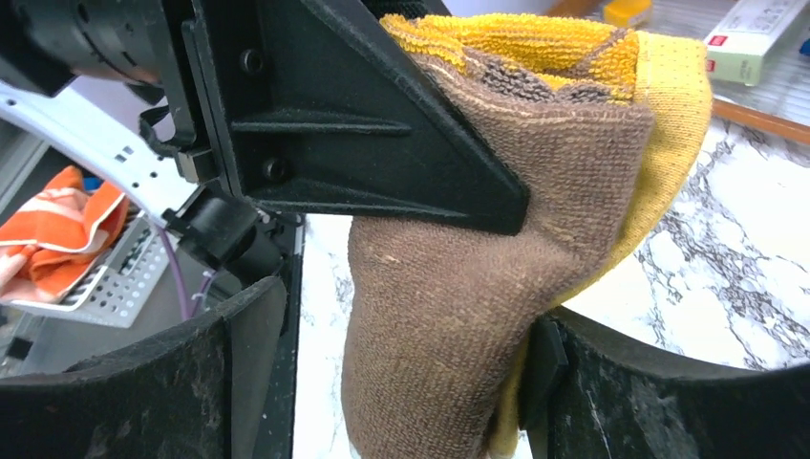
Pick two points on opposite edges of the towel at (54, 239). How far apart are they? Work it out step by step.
Physical size ≈ 13.6 cm
Edge pixels: (22, 206), (87, 272)
Size in the image = √((87 − 22)² + (272 − 206)²) = 93 px
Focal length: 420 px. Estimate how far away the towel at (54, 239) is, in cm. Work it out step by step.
Distance from the camera = focal length × physical size ÷ size in the image = 420 × 13.6 ÷ 93 = 61.4 cm
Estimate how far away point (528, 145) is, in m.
0.09
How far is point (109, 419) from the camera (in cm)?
6.0
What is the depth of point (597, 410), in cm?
7.1
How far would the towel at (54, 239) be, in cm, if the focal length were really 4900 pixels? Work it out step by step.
Distance from the camera = focal length × physical size ÷ size in the image = 4900 × 13.6 ÷ 93 = 716.6 cm
